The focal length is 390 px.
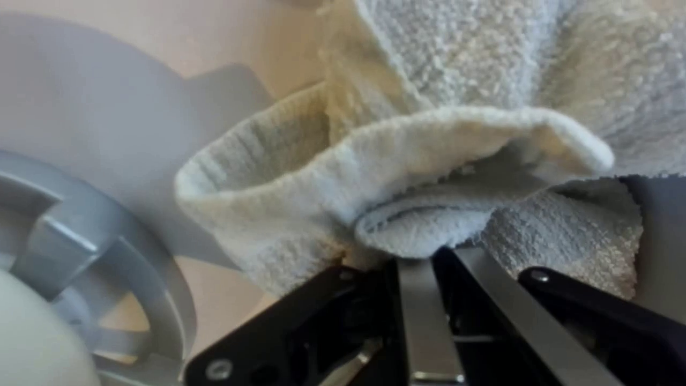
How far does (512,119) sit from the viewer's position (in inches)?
3.34

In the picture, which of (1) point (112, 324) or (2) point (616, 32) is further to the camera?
(1) point (112, 324)

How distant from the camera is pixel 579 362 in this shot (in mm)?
75

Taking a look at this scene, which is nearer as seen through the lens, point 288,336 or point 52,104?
point 288,336

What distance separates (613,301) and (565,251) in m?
0.019

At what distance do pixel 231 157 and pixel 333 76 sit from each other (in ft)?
0.120

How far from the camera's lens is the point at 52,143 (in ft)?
0.404

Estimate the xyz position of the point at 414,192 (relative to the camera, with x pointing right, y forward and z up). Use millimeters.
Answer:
(18, 103, 1)

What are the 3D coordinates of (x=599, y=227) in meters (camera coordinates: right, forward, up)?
(0.080, 0.123, -0.010)

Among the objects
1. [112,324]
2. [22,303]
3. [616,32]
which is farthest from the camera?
[112,324]

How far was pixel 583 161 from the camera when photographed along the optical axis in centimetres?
8.7

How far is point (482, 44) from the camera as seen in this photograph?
90 millimetres

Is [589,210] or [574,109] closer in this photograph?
[574,109]

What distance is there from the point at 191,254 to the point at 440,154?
0.099 metres

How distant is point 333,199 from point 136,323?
0.354 ft

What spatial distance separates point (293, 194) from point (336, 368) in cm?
5.2

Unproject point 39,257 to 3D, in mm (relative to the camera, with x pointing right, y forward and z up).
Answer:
(-88, 113, -18)

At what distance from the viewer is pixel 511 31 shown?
3.50 inches

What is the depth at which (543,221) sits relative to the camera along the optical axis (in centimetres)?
12.1

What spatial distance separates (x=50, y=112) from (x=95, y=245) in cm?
4.3

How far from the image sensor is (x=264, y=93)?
0.366ft

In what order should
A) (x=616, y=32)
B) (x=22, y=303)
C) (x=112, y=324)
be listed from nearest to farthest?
(x=616, y=32)
(x=22, y=303)
(x=112, y=324)

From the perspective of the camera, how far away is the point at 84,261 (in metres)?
0.115
